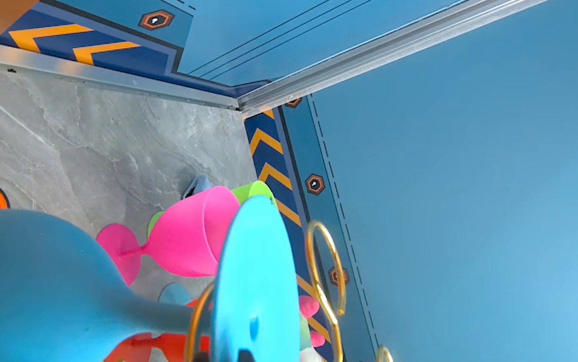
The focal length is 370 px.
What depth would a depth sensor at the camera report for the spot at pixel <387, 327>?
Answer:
Looks like 85.4 centimetres.
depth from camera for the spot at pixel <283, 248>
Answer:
Close to 15.5 centimetres.
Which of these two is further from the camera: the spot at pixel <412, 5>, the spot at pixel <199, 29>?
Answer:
Probably the spot at pixel <412, 5>.
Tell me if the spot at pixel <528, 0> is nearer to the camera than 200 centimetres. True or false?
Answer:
true
